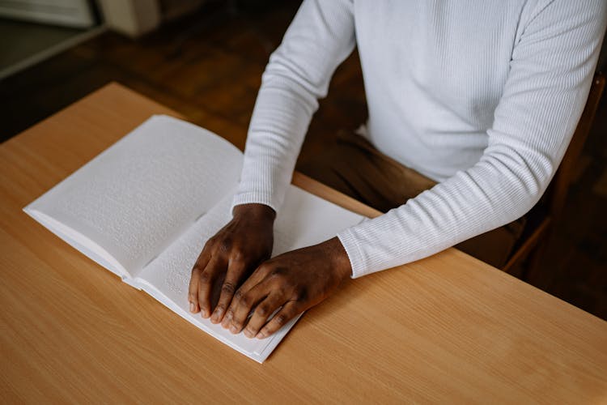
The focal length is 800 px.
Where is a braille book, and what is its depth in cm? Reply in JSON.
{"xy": [172, 213], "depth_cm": 112.9}
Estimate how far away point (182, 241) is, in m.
1.105
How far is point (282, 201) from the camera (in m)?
1.170
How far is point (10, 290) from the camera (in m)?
1.054
